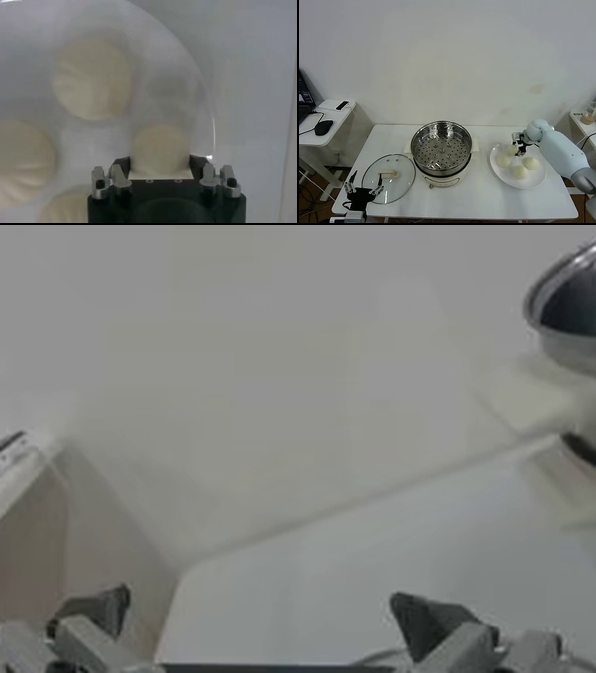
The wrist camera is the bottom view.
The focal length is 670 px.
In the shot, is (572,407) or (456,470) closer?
(572,407)

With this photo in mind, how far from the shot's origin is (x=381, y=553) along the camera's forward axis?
2.114 ft

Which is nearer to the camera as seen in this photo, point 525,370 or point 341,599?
point 525,370

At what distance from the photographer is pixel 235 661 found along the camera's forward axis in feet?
1.937

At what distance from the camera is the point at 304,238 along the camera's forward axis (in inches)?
25.66

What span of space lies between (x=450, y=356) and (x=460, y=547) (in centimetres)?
20.0

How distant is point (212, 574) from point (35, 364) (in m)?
0.302

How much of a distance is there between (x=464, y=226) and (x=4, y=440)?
0.525m

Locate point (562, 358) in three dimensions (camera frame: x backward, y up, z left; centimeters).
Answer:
(-34.7, 4.5, -13.1)

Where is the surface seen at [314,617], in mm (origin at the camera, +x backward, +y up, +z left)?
(-602, -149, -13)

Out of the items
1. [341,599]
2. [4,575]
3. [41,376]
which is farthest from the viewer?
[4,575]

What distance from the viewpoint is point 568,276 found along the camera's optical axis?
437 mm

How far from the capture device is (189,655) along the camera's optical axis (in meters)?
0.624

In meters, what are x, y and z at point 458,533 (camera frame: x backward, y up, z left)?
(-0.625, -0.076, -0.144)

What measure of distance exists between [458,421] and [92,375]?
1.289 feet

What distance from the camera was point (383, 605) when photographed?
57.7cm

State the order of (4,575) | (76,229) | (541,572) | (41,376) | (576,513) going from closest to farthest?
(576,513), (541,572), (76,229), (41,376), (4,575)

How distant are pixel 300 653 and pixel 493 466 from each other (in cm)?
28.4

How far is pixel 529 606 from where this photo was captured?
20.01 inches

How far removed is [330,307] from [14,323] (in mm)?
336

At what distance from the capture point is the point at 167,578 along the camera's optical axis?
79.7 centimetres

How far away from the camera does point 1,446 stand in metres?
0.688

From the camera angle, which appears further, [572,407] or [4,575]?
[4,575]
